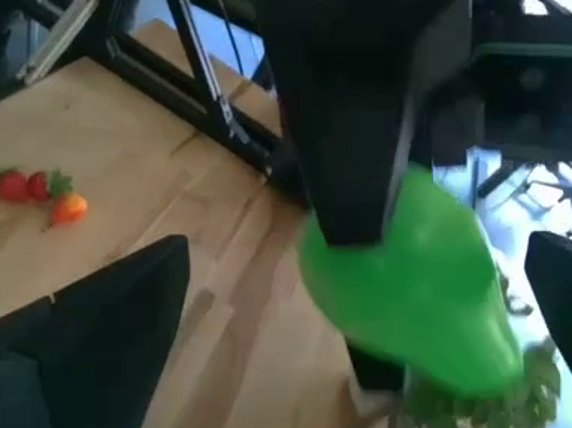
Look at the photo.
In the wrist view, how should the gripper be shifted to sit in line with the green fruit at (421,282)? Right 0.010 m, down 0.001 m
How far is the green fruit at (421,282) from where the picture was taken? 0.099 m
